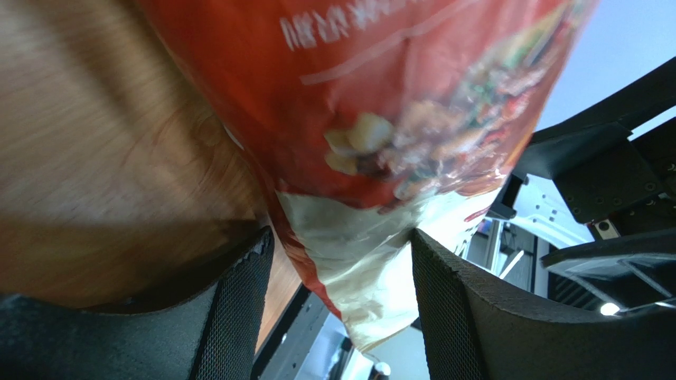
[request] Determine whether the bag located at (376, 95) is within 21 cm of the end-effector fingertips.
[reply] yes
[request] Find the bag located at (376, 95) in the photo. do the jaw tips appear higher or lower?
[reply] lower
